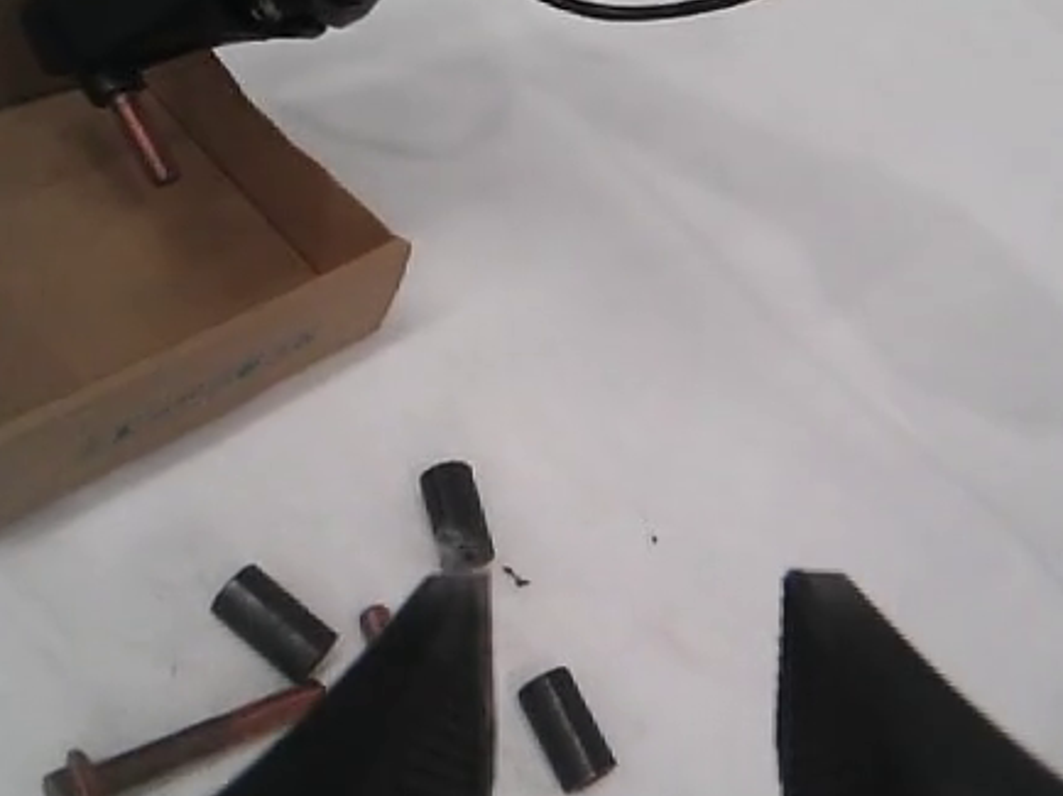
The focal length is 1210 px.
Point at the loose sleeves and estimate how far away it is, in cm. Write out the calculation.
Pixel: (567, 726)
Endpoints: (539, 677), (592, 782)
Size in pixels = √((592 - 539)² + (782 - 677)²) = 118 px
True size ≈ 3.4 cm
Depth = focal length × true size / size in pixels = 1210 × 3.4 / 118 = 34.9 cm
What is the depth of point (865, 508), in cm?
47.6
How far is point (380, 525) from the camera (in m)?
0.391
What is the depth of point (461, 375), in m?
0.437
